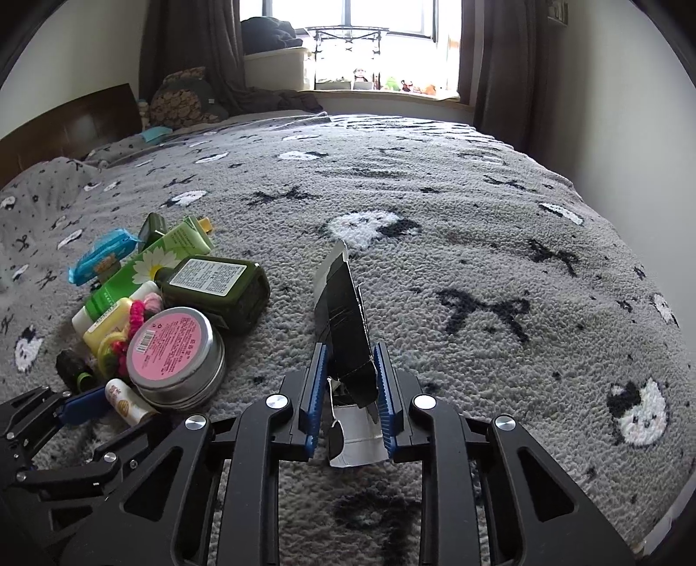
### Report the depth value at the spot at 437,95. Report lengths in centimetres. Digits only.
133.9

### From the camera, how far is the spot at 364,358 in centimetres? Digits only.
11.3

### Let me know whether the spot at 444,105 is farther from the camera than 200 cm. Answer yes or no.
No.

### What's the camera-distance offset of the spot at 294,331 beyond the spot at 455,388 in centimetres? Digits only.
3.5

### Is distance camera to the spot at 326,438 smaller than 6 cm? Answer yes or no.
No.

